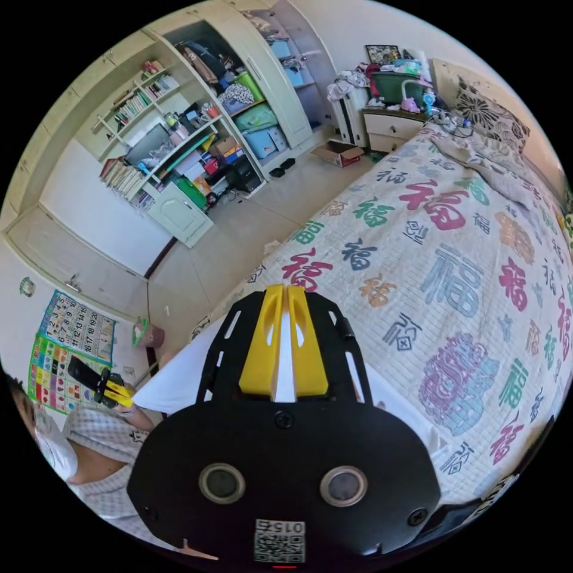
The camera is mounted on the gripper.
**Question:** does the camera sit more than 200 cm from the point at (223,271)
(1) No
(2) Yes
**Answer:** 1

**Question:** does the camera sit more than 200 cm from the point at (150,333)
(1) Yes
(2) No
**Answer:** 2

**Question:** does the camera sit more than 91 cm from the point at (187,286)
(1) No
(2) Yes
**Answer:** 2

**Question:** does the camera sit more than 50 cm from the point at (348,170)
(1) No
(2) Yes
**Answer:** 2

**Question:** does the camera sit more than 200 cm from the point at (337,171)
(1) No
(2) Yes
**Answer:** 1

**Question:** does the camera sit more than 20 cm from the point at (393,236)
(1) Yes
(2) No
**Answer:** 1

